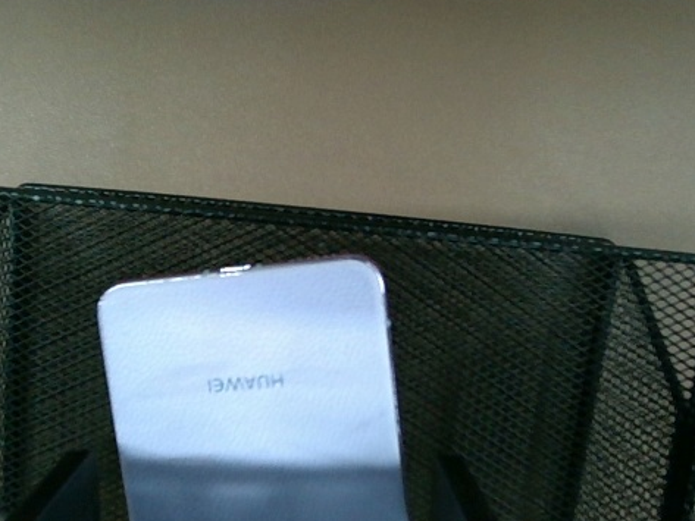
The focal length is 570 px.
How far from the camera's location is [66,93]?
0.22 m

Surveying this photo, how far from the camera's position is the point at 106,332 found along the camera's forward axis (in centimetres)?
13.5

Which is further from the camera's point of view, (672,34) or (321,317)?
(672,34)

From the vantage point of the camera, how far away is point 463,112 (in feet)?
0.77

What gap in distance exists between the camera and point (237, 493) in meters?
0.14

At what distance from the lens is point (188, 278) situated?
0.14 meters

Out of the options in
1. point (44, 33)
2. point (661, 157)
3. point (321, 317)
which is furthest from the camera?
point (661, 157)

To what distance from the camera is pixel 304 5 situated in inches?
8.83

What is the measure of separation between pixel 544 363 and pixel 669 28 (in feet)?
0.47

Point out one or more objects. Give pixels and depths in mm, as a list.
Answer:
- phone [253, 421]: 138 mm

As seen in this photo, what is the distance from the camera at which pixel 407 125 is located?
9.14 inches

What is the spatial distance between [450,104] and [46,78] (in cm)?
16.3

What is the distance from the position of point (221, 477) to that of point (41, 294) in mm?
134

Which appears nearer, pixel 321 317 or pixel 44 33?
pixel 321 317

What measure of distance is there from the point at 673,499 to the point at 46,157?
264mm

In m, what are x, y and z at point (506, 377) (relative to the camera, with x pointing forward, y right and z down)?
(0.245, 0.067, 0.050)

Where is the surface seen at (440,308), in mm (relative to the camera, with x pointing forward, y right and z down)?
(238, 38, 20)

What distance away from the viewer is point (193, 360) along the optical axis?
0.14m
